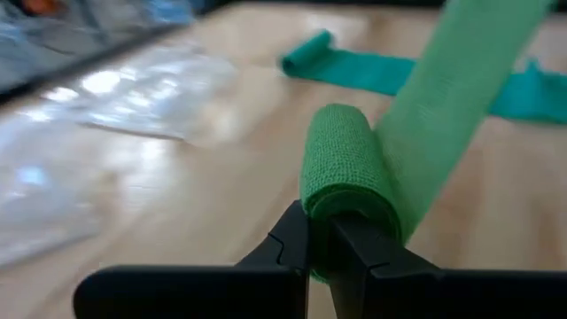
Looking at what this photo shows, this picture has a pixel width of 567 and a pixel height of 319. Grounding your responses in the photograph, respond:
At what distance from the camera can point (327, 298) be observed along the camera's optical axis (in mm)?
168

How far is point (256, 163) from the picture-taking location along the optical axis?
262 mm

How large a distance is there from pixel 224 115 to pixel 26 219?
0.655ft

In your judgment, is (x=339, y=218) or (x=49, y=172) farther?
(x=49, y=172)

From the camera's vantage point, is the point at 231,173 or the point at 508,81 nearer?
the point at 231,173

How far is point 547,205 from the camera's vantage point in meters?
0.199

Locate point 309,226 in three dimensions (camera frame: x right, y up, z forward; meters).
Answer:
(0.007, -0.018, 0.082)

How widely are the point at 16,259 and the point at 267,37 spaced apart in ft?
1.488

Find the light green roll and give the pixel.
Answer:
(330, 211)

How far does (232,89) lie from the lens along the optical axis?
0.373 m

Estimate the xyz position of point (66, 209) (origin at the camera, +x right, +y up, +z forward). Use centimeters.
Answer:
(-18.6, -4.1, 24.1)

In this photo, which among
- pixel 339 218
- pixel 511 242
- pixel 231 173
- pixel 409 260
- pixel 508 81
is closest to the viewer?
pixel 409 260

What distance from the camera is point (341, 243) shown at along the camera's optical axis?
7.5 cm

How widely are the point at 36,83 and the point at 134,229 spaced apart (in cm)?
38.7

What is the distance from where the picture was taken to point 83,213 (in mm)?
235

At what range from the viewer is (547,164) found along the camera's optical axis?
0.741ft

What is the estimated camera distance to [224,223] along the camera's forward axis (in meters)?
0.214

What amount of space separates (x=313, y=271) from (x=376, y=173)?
3.9cm
